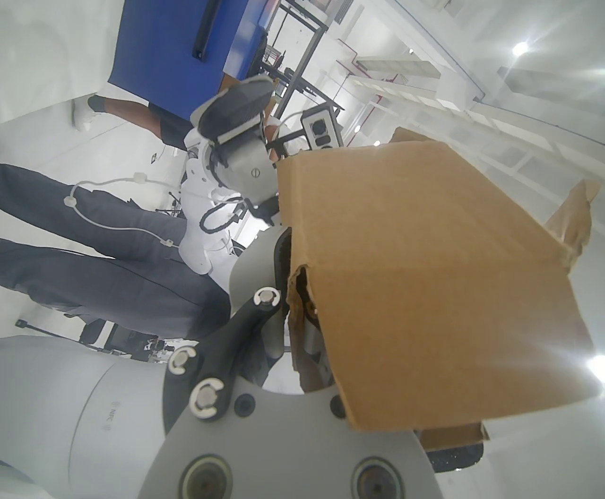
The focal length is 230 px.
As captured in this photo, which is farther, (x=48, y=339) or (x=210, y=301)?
(x=210, y=301)

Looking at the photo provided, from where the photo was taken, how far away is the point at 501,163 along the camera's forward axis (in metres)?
4.087

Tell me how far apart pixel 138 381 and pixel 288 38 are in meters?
5.825

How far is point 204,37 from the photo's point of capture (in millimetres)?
421

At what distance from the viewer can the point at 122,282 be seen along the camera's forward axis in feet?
2.443

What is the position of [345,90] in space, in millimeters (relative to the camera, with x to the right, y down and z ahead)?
(1578, -4807, 6686)

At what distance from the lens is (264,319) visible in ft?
0.265

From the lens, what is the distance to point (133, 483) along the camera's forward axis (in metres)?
0.278

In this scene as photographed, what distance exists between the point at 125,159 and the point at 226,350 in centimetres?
274.5

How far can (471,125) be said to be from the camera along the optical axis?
15.161 feet

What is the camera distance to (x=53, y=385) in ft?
1.011

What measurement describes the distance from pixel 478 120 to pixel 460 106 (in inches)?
22.61

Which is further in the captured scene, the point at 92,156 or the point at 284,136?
the point at 92,156

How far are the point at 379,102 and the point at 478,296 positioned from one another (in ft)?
27.547

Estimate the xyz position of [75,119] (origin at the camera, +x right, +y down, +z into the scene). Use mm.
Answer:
(-1311, -781, 1251)

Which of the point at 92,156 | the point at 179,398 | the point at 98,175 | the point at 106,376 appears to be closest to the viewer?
the point at 179,398

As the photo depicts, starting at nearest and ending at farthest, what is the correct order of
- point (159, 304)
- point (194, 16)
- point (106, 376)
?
point (106, 376), point (194, 16), point (159, 304)

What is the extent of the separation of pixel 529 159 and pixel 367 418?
5.841 metres

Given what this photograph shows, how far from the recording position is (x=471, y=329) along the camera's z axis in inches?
2.41

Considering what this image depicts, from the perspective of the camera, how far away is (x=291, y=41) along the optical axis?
13.957ft

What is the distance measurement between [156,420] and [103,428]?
70 millimetres

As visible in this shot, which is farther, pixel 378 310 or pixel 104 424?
pixel 104 424

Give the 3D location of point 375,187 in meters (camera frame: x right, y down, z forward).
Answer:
(0.038, -0.029, 0.106)
